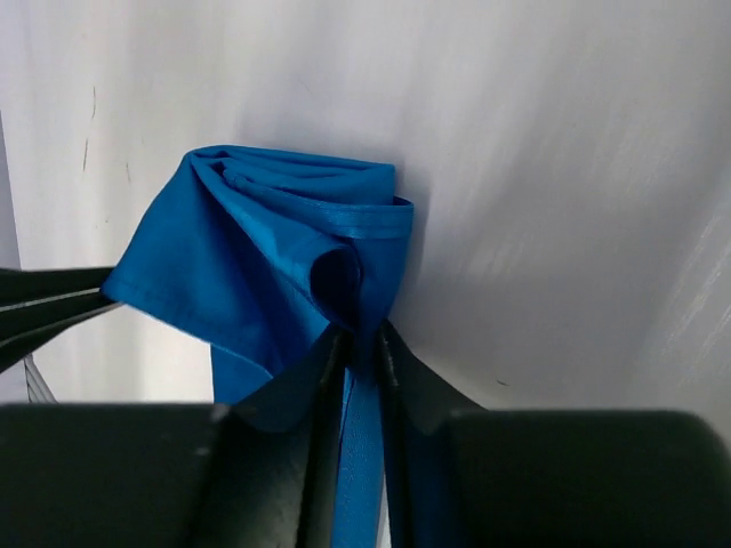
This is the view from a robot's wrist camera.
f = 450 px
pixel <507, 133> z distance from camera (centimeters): 11
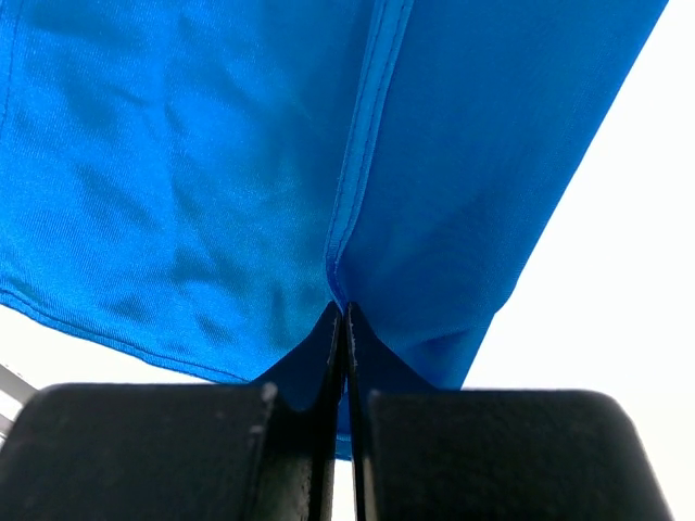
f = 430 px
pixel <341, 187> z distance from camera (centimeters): 13
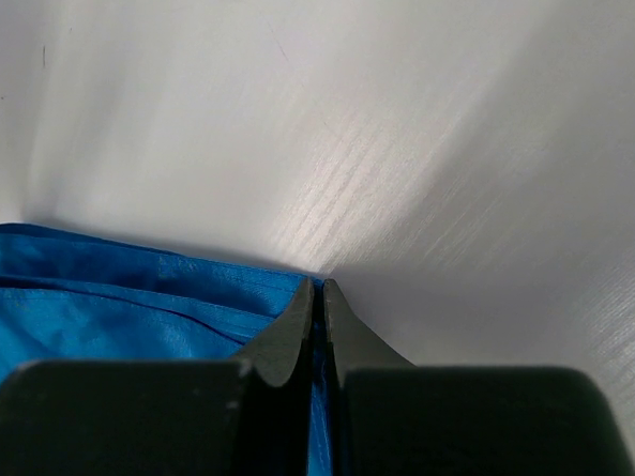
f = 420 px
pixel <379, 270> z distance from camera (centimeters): 14
